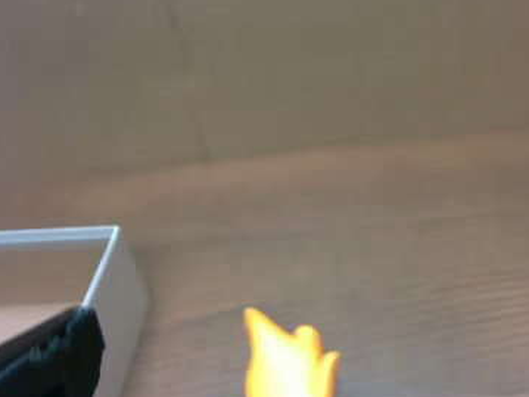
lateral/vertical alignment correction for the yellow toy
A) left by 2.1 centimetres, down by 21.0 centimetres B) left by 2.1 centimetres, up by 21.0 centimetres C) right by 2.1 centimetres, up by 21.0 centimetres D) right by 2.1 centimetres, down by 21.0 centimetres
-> A) left by 2.1 centimetres, down by 21.0 centimetres
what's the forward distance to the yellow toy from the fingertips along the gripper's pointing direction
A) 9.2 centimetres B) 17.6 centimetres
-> B) 17.6 centimetres
